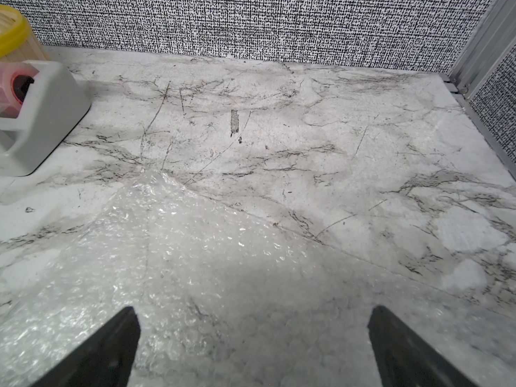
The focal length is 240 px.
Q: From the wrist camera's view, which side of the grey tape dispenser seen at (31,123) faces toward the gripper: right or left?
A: right
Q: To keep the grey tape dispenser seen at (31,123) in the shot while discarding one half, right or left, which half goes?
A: right
